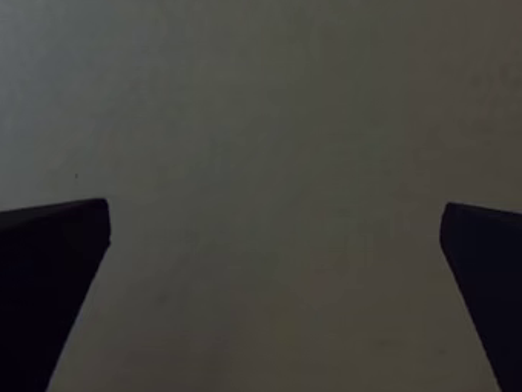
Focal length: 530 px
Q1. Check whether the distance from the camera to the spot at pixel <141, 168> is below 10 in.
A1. No.

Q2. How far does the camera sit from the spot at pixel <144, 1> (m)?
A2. 0.523

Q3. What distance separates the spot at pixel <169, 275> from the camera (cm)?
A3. 59.5

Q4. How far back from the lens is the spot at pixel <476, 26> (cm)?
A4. 51.4

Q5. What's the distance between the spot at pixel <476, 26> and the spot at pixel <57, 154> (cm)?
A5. 48.6

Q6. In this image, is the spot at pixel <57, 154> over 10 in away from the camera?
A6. Yes.

